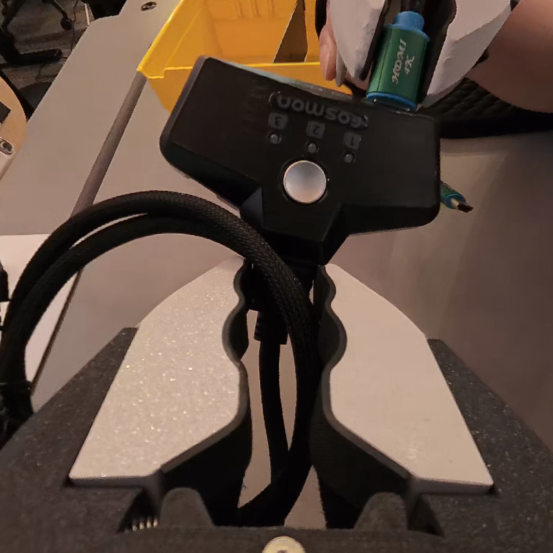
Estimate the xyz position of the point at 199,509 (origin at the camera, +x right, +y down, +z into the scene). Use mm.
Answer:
(-11, 35, 57)

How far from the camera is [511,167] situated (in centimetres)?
40.4

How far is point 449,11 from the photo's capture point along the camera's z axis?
15.0 cm

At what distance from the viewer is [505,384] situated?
0.295m

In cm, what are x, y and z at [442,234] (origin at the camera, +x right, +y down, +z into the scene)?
(16.3, -4.1, 37.8)

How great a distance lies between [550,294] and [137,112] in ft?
1.854

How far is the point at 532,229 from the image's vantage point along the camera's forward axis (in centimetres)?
36.1

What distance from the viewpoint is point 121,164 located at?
52.7cm

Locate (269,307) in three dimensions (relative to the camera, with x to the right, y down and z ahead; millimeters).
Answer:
(-2, 10, 125)

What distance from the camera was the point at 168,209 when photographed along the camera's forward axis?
0.410 feet

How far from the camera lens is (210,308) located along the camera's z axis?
0.333 feet

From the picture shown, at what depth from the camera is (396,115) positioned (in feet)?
0.452

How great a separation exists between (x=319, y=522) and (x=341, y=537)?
0.862 feet

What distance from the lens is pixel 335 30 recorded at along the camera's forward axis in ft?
0.499
